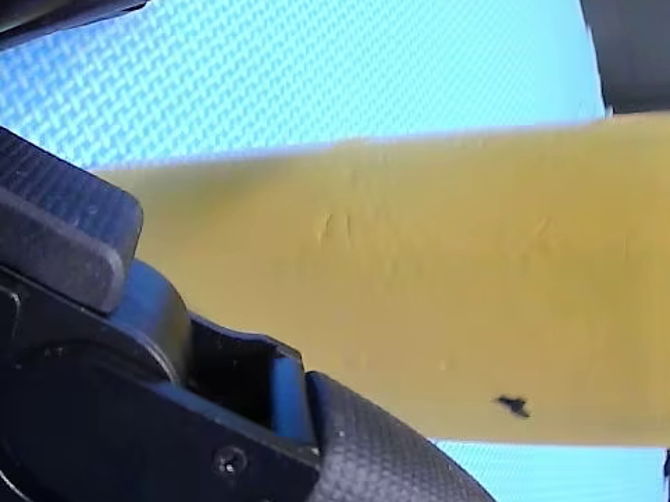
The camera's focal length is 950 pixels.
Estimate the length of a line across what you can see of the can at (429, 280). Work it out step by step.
Physical span ≈ 5.3 cm
Edge pixels: (416, 139), (445, 438)
Span in the image = √((445 - 416)² + (438 - 139)²) = 300 px
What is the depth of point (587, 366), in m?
0.143
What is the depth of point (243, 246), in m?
0.166
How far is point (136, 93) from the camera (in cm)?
22.4
